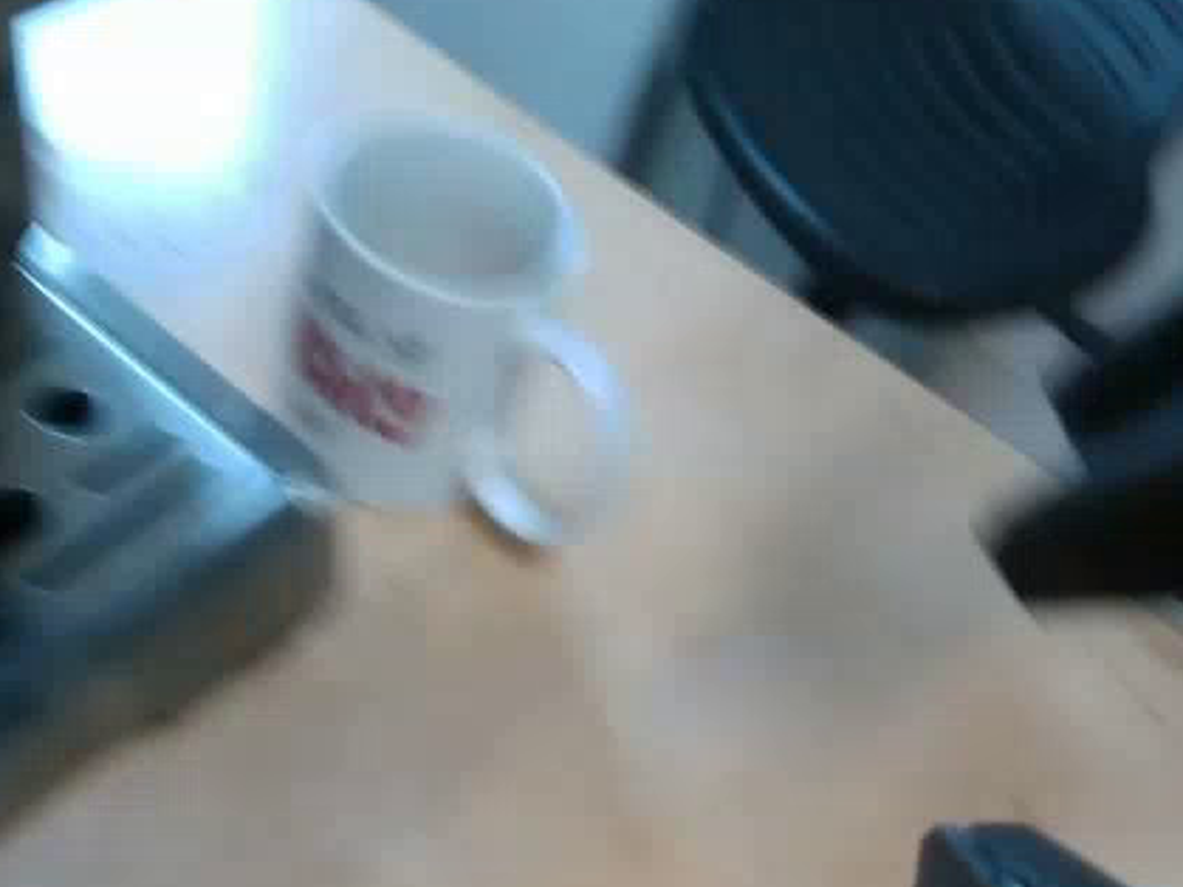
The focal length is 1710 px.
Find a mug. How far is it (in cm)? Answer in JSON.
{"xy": [444, 247], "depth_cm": 55.7}
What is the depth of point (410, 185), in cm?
54.0
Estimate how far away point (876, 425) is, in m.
0.64
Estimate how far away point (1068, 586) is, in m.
0.34
